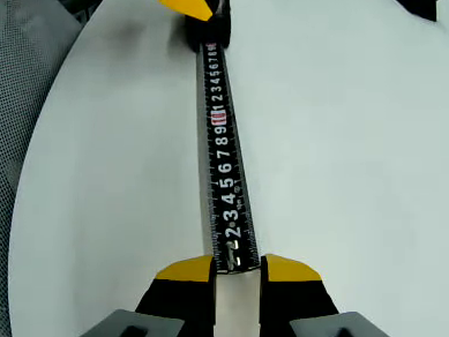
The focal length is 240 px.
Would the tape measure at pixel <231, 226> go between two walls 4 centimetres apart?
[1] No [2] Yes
2
